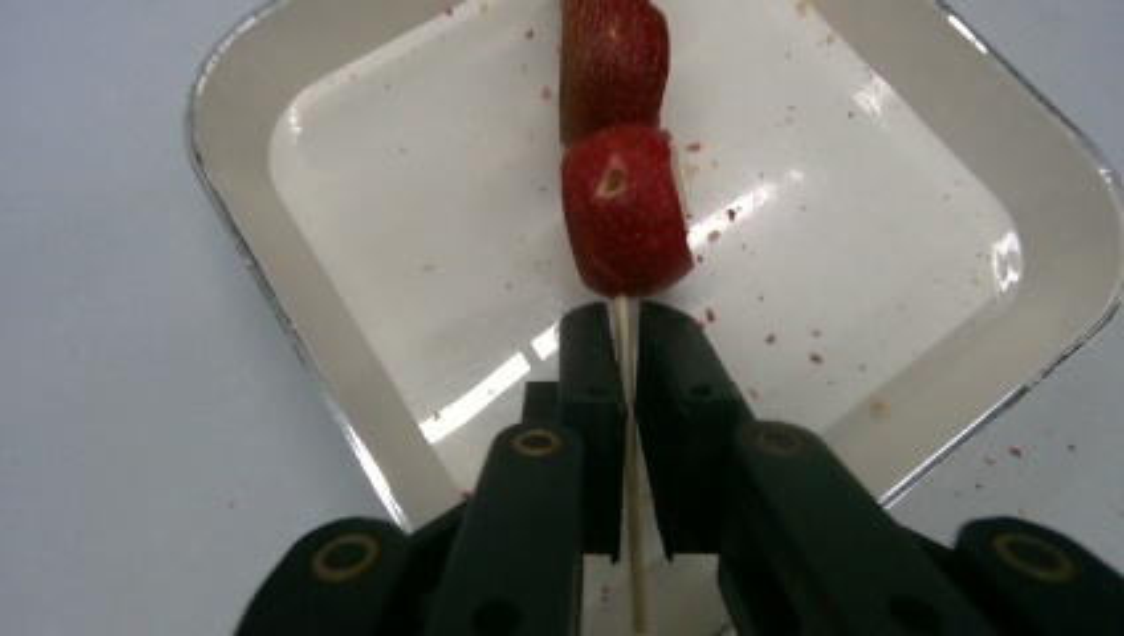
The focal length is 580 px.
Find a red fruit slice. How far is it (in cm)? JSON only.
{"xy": [621, 200], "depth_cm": 8.3}
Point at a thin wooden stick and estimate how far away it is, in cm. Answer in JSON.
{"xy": [621, 303], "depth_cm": 9.3}
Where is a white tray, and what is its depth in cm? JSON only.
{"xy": [902, 200], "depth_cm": 12.9}
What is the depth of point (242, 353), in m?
0.120
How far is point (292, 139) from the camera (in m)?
0.131
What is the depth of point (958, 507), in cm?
11.4
